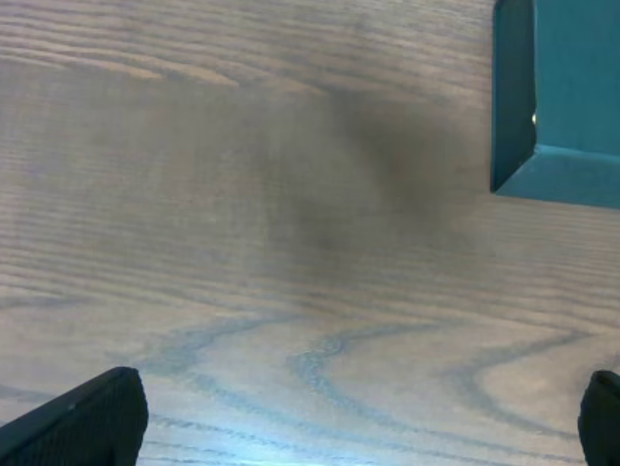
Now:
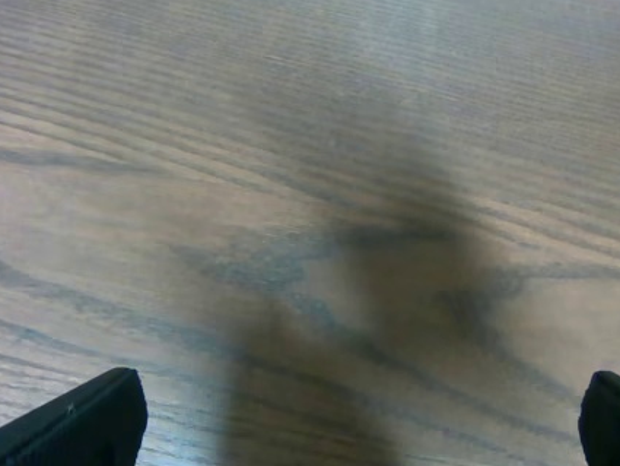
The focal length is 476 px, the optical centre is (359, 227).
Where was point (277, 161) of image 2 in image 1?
[171, 280]
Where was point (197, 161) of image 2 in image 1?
[115, 288]
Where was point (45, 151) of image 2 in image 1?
[7, 296]
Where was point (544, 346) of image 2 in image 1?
[358, 385]
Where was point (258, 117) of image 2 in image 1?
[154, 247]
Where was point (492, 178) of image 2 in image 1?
[322, 270]
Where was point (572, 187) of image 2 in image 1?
[379, 268]
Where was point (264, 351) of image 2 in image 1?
[176, 414]
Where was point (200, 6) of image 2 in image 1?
[100, 159]
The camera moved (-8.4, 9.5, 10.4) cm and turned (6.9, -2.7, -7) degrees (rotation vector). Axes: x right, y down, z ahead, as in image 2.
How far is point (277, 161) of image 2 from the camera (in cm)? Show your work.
In image 1: (171, 280)
Lens distortion: small
Without the rotation = (171, 280) rotated by (-6.9, 2.7, 7) degrees = (185, 315)
Shift in y = 315 - 161 = 154 px
Pixels from centre = 315 - 227 = 88 px
Depth = (focal length * move down - pixels from centre * move ahead) / shift = (476 * 9.5 - 88 * 10.4) / 154 = (4522 - 915.2) / 154 = 3606.8 / 154 = 23.4 cm
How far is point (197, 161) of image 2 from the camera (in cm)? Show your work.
In image 1: (115, 288)
Lens distortion: small
Without the rotation = (115, 288) rotated by (-6.9, 2.7, 7) degrees = (129, 316)
Shift in y = 316 - 161 = 155 px
Pixels from centre = 316 - 227 = 89 px
Depth = (focal length * move down - pixels from centre * move ahead) / shift = (476 * 9.5 - 89 * 10.4) / 155 = (4522 - 925.6) / 155 = 3596.4 / 155 = 23.2 cm
